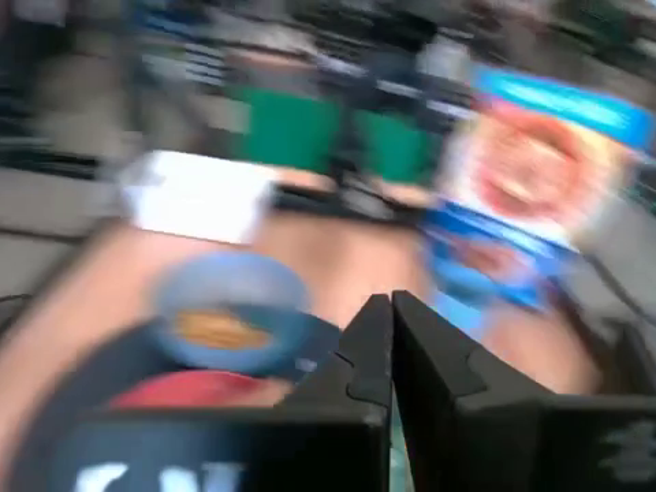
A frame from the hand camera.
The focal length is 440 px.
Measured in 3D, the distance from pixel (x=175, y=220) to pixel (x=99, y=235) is 11 cm.
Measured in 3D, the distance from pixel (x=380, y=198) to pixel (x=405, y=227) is 8 cm.
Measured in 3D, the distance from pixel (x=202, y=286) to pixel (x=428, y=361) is 51 cm.
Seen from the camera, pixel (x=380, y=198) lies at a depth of 85 cm.
